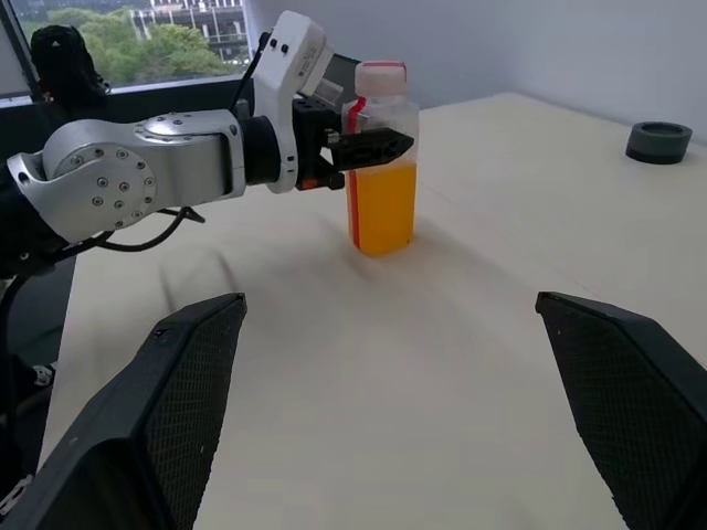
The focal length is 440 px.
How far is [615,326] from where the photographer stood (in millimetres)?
75

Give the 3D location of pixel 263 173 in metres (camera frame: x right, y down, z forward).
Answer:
(-0.063, -0.068, 0.321)

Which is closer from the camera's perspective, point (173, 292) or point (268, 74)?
point (268, 74)

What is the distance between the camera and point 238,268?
40.3 cm

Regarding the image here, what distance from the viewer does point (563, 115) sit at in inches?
28.28

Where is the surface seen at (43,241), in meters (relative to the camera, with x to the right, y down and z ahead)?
(-0.187, -0.015, 0.262)

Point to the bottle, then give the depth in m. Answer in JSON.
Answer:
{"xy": [384, 170], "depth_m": 0.358}

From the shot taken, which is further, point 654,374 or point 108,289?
point 108,289

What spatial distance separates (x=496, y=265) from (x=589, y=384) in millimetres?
316

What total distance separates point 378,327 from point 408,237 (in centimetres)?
12.0

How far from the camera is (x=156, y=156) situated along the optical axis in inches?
10.62

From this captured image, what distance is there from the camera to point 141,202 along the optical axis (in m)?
0.28

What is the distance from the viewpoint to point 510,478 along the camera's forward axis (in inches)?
8.88

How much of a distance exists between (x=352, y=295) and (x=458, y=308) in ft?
0.28

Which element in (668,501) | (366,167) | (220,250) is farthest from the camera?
(220,250)

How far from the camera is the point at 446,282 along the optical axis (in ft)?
1.21

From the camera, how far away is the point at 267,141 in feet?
1.01

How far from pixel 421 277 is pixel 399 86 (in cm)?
15.6
